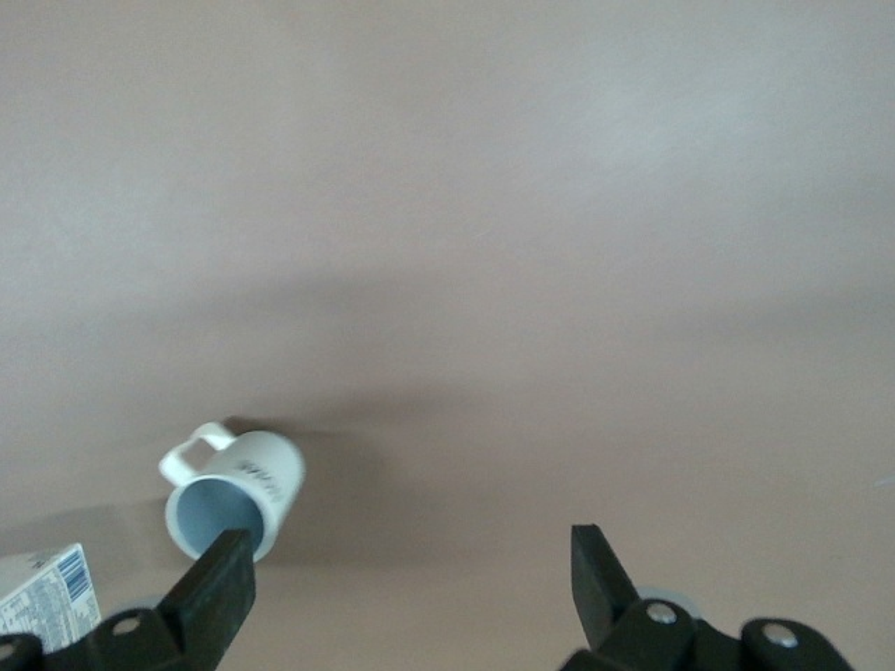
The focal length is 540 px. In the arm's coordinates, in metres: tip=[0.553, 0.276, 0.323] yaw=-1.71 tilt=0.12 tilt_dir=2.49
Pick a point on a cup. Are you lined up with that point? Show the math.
Cup: at (246, 488)
Going straight down, the gripper lands at: (457, 323)
Error right in the picture ~ -0.157 m
Error up in the picture ~ -0.107 m
Picture right, in the arm's axes = (cos(yaw), sin(yaw)) = (cos(-1.71), sin(-1.71)) = (-0.139, -0.990)
Picture up, in the arm's axes = (-sin(yaw), cos(yaw)) = (0.990, -0.139)
Move = error right * picture right + error up * picture up = -0.157 * (-0.139, -0.990) + (-0.107) * (0.990, -0.139) = (-0.084, 0.170) m
Target = tip + move = (0.553, 0.276) + (-0.084, 0.170) = (0.469, 0.446) m
Distance to move = sqrt((-0.084)**2 + 0.170**2) = 0.190 m
Lined up (within 0.02 m)? 0.190 >= 0.02, so no
